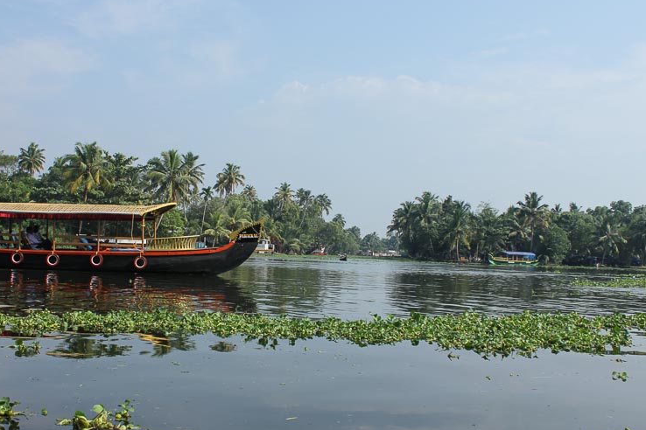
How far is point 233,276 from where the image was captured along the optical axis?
32.0 meters

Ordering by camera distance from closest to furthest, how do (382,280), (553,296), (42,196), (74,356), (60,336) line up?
(74,356), (60,336), (553,296), (382,280), (42,196)

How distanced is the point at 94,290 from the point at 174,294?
2.79 m

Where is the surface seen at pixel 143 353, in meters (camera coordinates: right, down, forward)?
(-2.93, 2.27, 9.61)

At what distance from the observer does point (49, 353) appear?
9.23m

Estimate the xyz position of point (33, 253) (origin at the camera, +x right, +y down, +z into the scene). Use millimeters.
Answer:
(-13373, 1768, 26981)

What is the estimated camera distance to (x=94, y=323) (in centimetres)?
1173

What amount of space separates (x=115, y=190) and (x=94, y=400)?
60.1 m

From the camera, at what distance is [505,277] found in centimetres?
4542

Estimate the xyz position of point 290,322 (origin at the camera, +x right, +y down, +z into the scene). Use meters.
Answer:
(-0.71, 2.33, 12.84)

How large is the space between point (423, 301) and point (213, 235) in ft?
195

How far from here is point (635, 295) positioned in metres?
28.5

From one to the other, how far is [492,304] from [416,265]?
53.8 m

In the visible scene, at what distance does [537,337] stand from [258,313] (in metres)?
6.99

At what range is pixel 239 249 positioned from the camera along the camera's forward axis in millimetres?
28259

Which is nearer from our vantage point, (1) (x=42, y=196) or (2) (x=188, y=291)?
(2) (x=188, y=291)

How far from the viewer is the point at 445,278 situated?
4147 centimetres

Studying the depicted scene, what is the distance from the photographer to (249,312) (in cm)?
1610

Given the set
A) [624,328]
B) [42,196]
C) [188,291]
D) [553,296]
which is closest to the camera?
[624,328]

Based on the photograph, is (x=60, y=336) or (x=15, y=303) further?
(x=15, y=303)

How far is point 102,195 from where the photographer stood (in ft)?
204

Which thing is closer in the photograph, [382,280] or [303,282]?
[303,282]

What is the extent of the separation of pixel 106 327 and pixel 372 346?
17.2 feet
